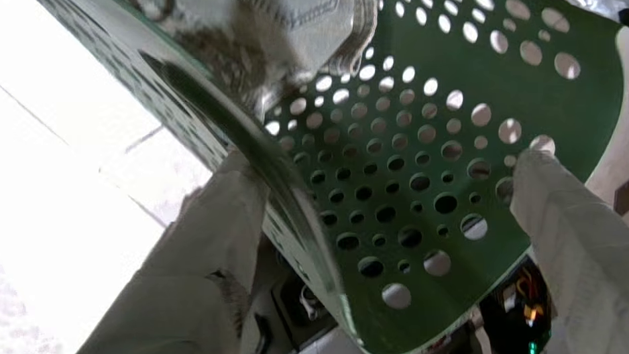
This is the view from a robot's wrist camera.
Which has more distance from the camera: the surface at 581,100 or the surface at 59,90? Answer in a sentence.
=> Given the surface at 59,90 and the surface at 581,100, the farther one from the lens is the surface at 59,90.
Is distance camera to the surface at 459,243 smaller than 0.1 m?
=> nope
How far is it from the surface at 607,115 over to the surface at 63,192? Answer in a sentence.
=> The direct distance between the surface at 607,115 and the surface at 63,192 works out to 0.49 m.
Figure out the depth difference between the surface at 63,192 and the closer surface at 380,194
Answer in a sentence.
=> In this image, the surface at 63,192 is behind the surface at 380,194 by roughly 0.15 m.
How far into the scene is the surface at 607,115, counting from the camera? Answer in a sentence.
=> Measured from the camera, the surface at 607,115 is 0.24 m away.
What's the range from the camera to the surface at 62,170? Answer in a sentence.
=> The range from the camera to the surface at 62,170 is 0.46 m.
The surface at 59,90 and the surface at 459,243: distance? Answer in a sentence.
=> The direct distance between the surface at 59,90 and the surface at 459,243 works out to 0.38 m.
How long would a straight line from the surface at 380,194 to the surface at 581,100 be? Answer in a sentence.
=> The direct distance between the surface at 380,194 and the surface at 581,100 works out to 0.15 m.
